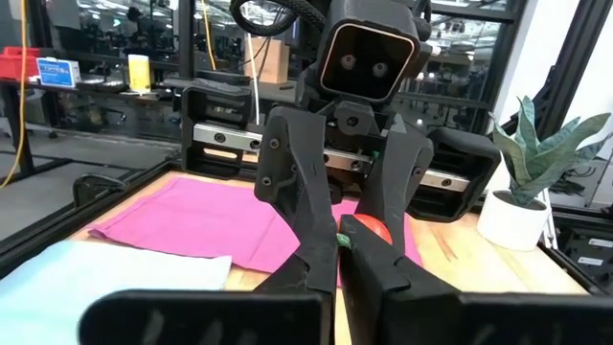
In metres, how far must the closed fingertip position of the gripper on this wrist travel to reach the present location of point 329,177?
0.094

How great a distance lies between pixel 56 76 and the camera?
70.24 inches

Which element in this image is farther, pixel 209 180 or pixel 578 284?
pixel 209 180

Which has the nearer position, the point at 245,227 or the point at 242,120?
the point at 242,120

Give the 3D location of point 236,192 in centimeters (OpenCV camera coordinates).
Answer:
(-14.0, 3.2, 59.3)

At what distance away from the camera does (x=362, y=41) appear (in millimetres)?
161

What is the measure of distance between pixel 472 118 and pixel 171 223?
3.681 meters

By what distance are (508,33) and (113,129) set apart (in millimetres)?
4250

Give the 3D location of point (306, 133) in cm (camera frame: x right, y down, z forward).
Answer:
(-0.1, -2.1, 15.9)

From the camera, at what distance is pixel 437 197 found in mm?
216

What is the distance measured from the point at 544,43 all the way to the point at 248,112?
11.255 ft

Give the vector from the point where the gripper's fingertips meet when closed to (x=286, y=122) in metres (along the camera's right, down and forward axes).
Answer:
(-0.022, -0.047, 0.051)

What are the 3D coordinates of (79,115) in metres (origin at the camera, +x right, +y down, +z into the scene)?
(-2.483, -0.650, 3.319)

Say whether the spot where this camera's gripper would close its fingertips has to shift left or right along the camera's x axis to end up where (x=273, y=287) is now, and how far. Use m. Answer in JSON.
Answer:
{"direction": "left", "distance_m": 0.017}

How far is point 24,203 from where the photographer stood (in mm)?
1994

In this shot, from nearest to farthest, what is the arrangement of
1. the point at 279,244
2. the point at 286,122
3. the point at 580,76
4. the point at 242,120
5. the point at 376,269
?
the point at 376,269, the point at 286,122, the point at 242,120, the point at 279,244, the point at 580,76

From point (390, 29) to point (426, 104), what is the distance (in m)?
3.687

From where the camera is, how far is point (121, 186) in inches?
20.09

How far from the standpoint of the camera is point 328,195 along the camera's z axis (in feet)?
0.463

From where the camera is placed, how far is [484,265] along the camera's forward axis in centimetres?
46.2

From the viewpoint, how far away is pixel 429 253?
0.474m

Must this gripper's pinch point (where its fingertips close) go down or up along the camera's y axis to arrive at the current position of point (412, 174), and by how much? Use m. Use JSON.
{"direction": "up", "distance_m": 0.019}

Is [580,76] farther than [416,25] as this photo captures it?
Yes

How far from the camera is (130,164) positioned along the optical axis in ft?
9.126

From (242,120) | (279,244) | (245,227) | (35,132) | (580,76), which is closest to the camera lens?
(242,120)

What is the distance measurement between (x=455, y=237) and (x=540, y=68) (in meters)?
2.997

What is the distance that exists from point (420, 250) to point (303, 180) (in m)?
0.393
